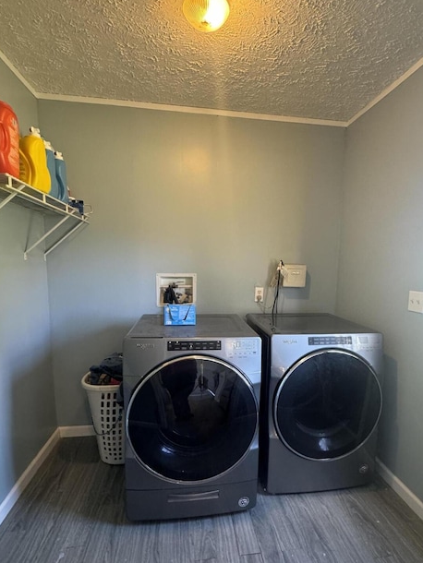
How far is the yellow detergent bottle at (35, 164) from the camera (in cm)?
135.8
